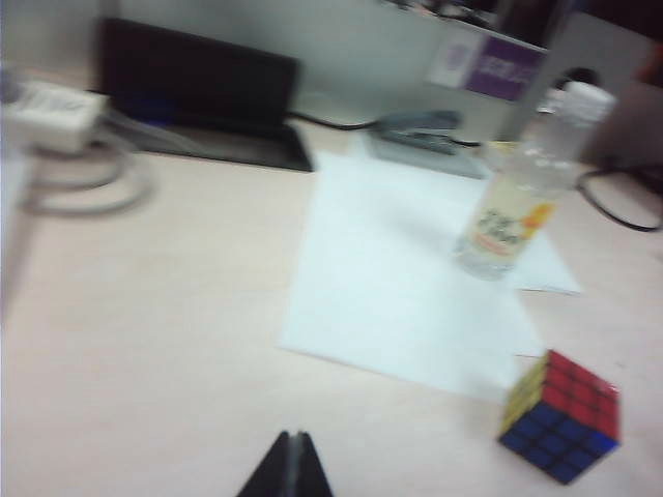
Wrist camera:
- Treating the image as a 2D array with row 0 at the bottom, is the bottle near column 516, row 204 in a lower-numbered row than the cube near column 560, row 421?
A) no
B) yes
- A
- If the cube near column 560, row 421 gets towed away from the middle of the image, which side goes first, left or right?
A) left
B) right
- B
